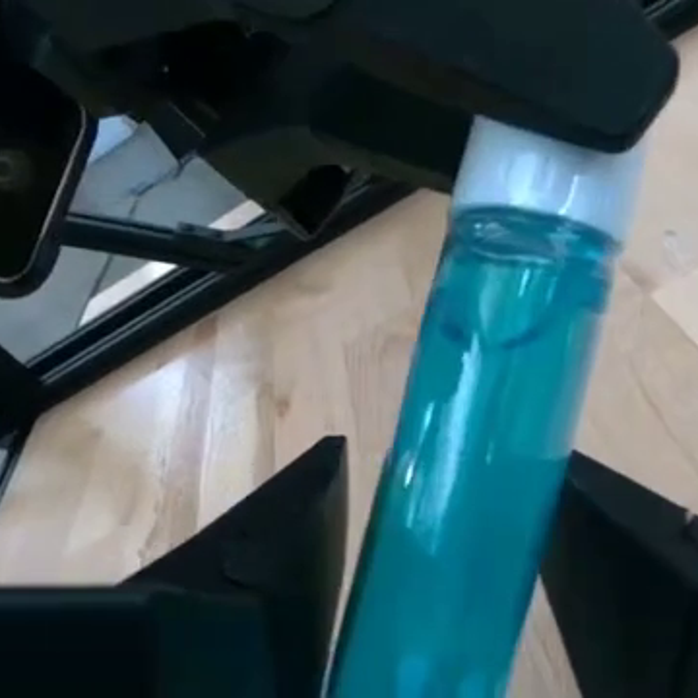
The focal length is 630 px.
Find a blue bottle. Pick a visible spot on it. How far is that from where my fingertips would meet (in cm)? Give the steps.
Where the fingertips would meet: at (434, 459), depth ≈ 10.9 cm
Blue bottle: at (468, 493), depth ≈ 6.8 cm
Ahead = object depth - fingertip depth = 6.8 - 10.9 = -4.1 cm
Right of the fingertips ≈ 0.0 cm
Down from the fingertips ≈ -0.3 cm
Distance = √(ahead² + right² + down²) = √((-4.1)² + 0.0² + (-0.3)²) = 4.1 cm
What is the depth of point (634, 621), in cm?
6.9
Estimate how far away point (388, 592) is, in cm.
6.9
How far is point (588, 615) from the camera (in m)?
0.080
